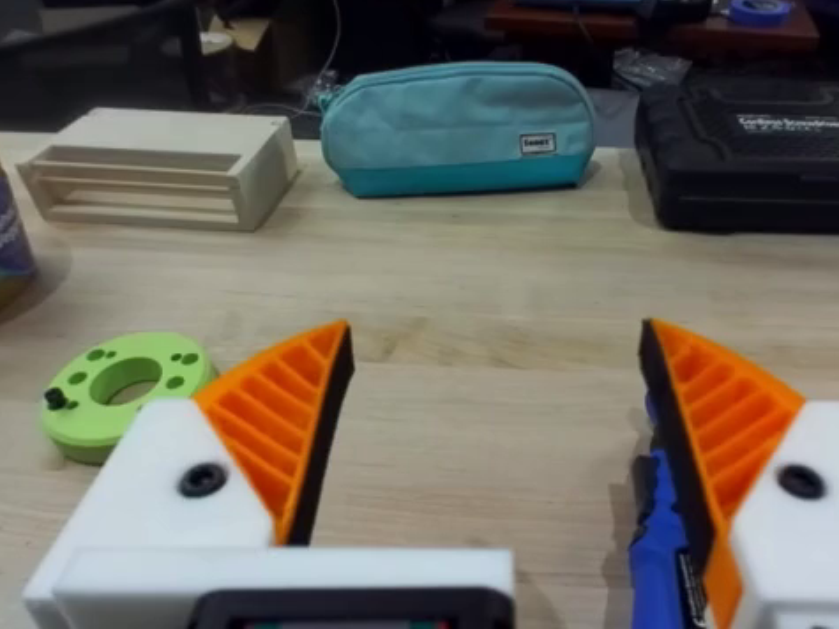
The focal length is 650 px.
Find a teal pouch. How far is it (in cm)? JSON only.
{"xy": [458, 128], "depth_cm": 54.5}
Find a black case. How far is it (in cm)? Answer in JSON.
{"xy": [799, 152], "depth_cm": 49.3}
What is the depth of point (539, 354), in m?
0.413
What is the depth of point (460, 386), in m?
0.391
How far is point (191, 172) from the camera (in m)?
0.512
